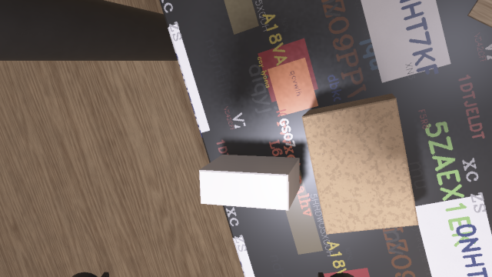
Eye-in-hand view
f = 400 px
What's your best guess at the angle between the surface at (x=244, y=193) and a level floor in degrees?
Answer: 0
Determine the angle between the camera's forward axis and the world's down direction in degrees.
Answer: 19
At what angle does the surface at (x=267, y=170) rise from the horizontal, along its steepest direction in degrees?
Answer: 89
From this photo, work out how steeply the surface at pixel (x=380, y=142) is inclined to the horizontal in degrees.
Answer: 0
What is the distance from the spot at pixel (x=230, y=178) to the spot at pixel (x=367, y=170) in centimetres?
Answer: 8.0
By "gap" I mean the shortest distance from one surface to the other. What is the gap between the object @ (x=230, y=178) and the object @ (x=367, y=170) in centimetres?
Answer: 1.3
